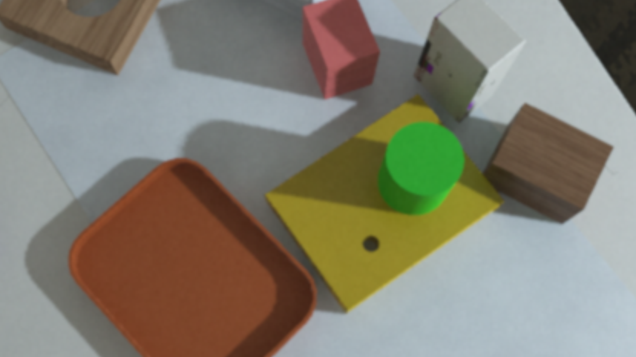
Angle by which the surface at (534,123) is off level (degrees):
0
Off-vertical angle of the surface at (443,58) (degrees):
0
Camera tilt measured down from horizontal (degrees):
72
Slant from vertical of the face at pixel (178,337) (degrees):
90
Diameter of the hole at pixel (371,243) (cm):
0.9
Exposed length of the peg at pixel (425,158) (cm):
3.6
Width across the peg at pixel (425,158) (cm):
3.7
